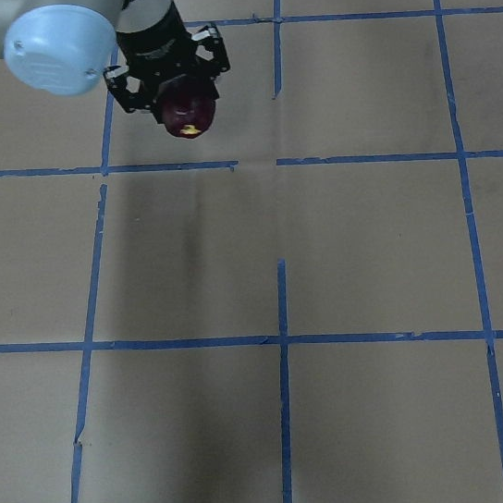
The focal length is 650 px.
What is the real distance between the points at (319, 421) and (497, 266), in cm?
29.1
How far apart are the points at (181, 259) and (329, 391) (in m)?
0.246
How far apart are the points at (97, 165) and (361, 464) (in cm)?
50.9
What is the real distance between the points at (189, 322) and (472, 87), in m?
0.507
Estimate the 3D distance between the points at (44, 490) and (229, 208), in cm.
39.4
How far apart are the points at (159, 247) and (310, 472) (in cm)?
32.6
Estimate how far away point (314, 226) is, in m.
0.842
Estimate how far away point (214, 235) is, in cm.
84.3
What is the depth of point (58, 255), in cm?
84.6
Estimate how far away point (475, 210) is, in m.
0.840
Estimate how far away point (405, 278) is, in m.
0.806
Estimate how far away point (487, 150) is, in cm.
87.3
